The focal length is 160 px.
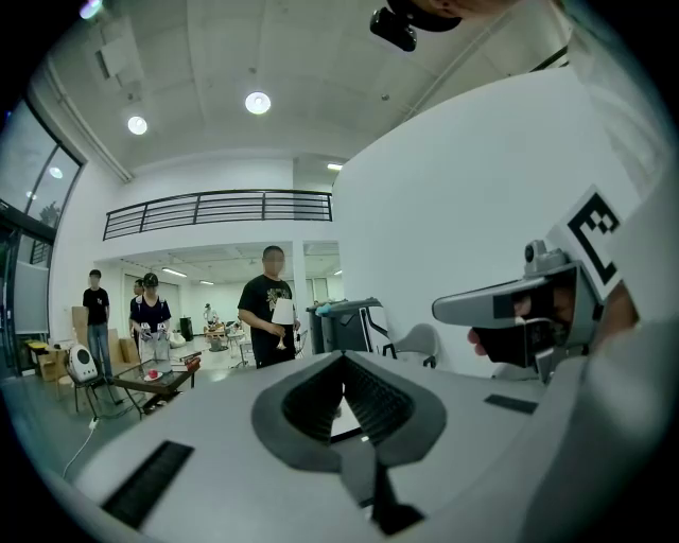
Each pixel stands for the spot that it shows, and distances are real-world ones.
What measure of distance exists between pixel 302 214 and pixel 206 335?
218.02 inches

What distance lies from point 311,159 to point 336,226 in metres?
2.29

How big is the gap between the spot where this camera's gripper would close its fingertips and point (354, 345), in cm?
159.7

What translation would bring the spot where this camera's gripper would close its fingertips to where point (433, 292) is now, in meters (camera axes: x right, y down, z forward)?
(0.876, 0.150, 1.181)

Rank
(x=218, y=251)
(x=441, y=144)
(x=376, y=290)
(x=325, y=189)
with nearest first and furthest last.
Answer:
(x=441, y=144), (x=376, y=290), (x=218, y=251), (x=325, y=189)

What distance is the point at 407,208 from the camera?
1522 mm

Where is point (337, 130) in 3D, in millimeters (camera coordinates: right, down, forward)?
(82, -3771, 3513)

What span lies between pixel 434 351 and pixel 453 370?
0.25 meters

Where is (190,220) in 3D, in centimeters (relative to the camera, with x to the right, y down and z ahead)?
(-305.8, -105.3, 260.3)

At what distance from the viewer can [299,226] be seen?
3.19 metres

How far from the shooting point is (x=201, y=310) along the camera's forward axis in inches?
196.14

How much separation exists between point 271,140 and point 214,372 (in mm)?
5342

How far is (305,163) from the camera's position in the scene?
13.306 feet

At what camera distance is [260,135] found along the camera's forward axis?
3.07 meters

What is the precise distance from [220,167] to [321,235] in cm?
318.9

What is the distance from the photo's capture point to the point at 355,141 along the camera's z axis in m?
3.79

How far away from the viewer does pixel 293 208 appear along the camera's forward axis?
11.081ft

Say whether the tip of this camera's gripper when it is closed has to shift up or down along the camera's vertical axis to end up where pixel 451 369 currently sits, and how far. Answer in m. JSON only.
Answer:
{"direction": "down", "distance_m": 0.793}

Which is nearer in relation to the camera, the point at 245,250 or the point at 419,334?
the point at 419,334

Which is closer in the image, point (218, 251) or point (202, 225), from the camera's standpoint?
point (202, 225)

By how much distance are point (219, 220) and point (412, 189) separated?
3.49 metres

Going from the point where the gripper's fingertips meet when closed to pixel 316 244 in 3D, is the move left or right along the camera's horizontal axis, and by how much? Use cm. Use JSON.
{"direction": "left", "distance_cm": 41.2}

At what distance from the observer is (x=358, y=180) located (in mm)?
2410

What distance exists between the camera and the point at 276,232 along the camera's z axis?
9.947 ft

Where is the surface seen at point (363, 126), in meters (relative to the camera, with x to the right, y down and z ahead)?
(0.796, -4.008, 3.532)

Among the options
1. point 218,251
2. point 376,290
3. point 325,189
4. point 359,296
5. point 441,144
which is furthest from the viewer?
point 325,189
